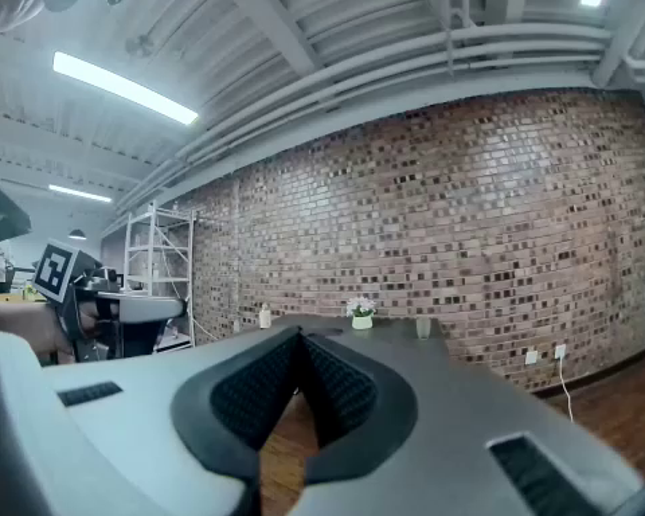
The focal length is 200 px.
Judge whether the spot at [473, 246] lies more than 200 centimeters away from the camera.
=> no
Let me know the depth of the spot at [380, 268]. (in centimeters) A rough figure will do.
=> 150 centimeters.
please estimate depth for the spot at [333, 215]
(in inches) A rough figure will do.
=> 65 inches from the camera.
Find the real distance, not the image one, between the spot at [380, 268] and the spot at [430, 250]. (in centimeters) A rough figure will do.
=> Somewhere around 37 centimeters.
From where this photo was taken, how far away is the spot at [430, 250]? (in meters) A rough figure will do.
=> Approximately 1.36 meters.
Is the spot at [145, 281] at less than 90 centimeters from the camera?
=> no
